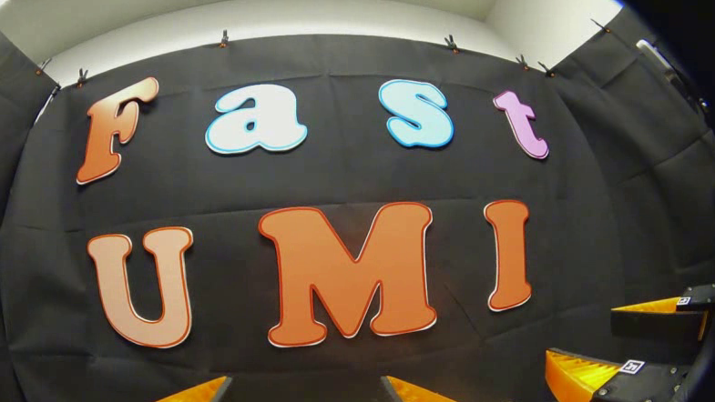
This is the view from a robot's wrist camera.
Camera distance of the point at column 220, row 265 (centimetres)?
44.9 centimetres
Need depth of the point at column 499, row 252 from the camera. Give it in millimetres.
548 millimetres
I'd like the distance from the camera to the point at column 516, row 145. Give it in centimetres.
65.6 centimetres
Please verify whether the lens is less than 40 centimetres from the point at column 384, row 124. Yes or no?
No
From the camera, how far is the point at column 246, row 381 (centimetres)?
40.9 centimetres
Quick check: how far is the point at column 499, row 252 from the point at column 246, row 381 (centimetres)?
57.9 centimetres
